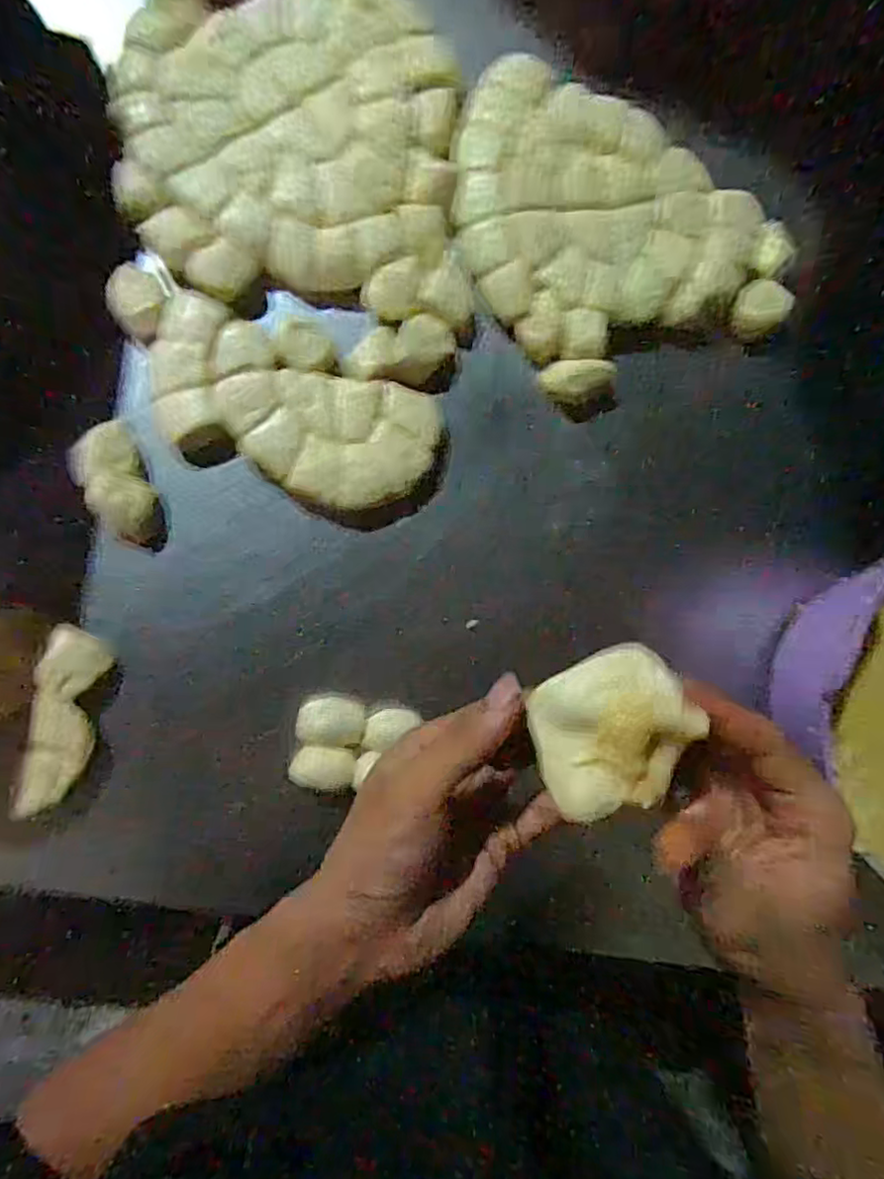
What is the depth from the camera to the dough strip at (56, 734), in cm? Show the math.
Edges: (78, 626), (31, 818)
Real size across the view ≈ 13.9 cm
Apparent size = √((78 - 31)² + (818 - 626)²) = 198 px
Focal length ≈ 630 px
Depth = focal length × real size / apparent size = 630 × 13.9 / 198 = 44.2 cm
